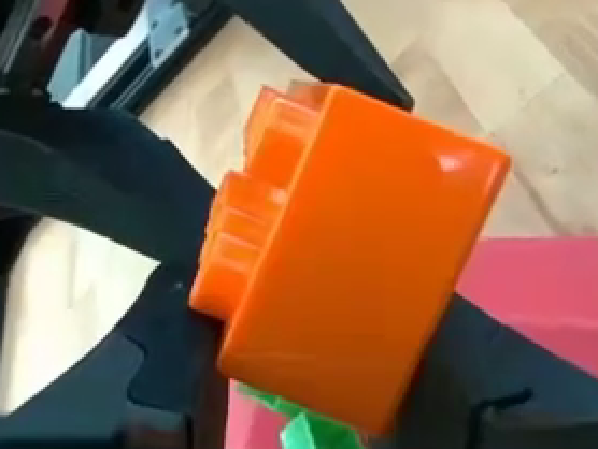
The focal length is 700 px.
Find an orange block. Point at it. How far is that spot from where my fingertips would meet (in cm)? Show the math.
Where the fingertips would meet: pixel (283, 274), depth ≈ 11.0 cm
Orange block: pixel (349, 213), depth ≈ 6.7 cm
Forward = object depth - fingertip depth = 6.7 - 11.0 = -4.3 cm
Right of the fingertips ≈ 0.2 cm
Down from the fingertips ≈ -1.3 cm
Straight-line distance = sqrt(forward^2 + right^2 + down^2) = sqrt((-4.3)^2 + 0.2^2 + (-1.3)^2) = 4.5 cm
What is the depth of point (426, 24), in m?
0.417
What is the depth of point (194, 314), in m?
0.078
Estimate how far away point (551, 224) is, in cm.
29.3
